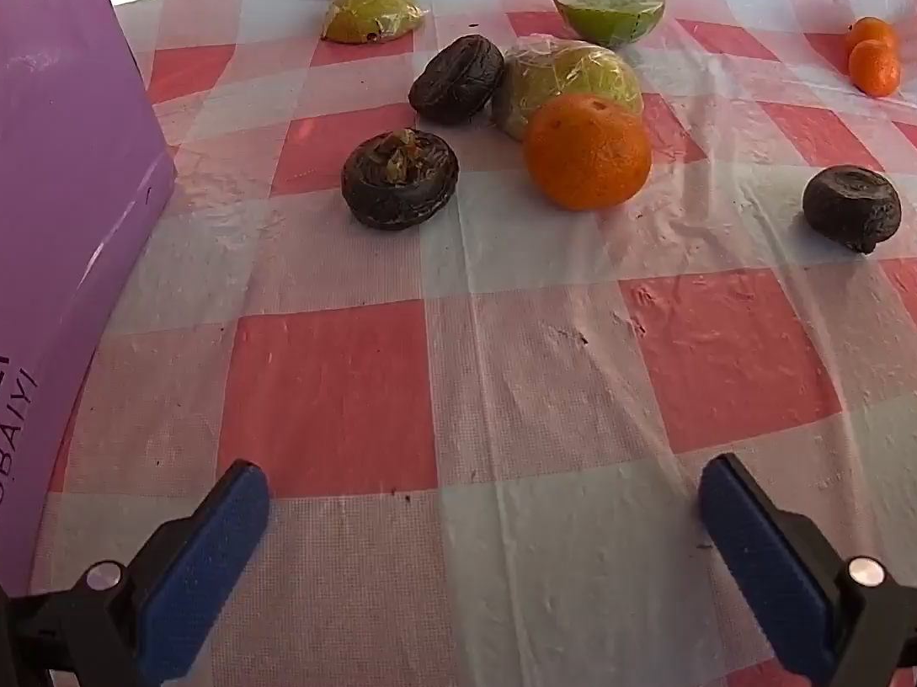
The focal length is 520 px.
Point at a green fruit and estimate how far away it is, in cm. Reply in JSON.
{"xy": [611, 12], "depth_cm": 21.8}
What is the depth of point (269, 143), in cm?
19.9
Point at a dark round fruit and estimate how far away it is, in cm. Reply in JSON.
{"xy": [850, 205], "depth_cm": 14.4}
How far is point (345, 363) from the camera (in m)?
0.135
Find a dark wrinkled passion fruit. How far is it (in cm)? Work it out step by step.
Location: (401, 175)
Edge pixels: (344, 199), (456, 158)
Size in the image = sqrt((456 - 344)^2 + (199 - 158)^2) = 119 px
Physical size: about 3.7 cm
Distance = focal length * physical size / size in the image = 520 * 3.7 / 119 = 16.2 cm
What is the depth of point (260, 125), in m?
0.209
